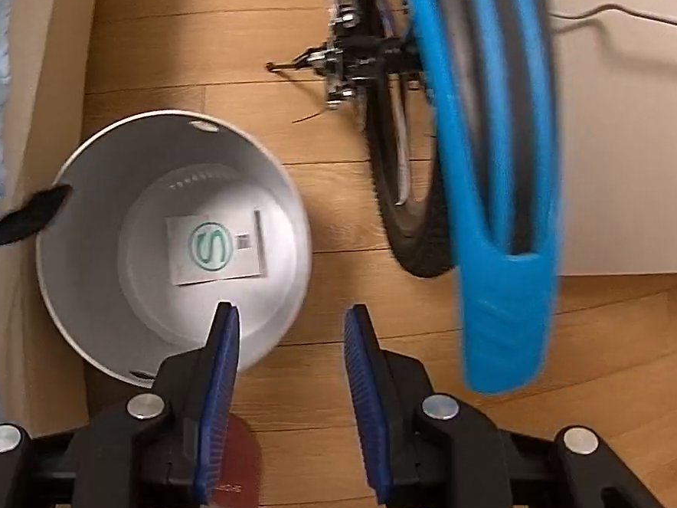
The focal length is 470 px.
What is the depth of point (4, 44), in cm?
29.8
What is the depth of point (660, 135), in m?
0.338
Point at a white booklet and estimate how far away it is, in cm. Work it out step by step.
Pixel: (218, 249)
Edges: (169, 251), (261, 241)
Span in the image = √((261 - 169)² + (251 - 241)²) = 93 px
Physical span ≈ 11.6 cm
Distance from the camera = focal length × physical span / span in the image = 470 × 11.6 / 93 = 58.6 cm
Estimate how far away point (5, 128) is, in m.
0.312
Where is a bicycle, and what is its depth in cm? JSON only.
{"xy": [444, 15], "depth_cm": 17.6}
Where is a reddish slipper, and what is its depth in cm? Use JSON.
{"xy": [233, 483], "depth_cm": 54.7}
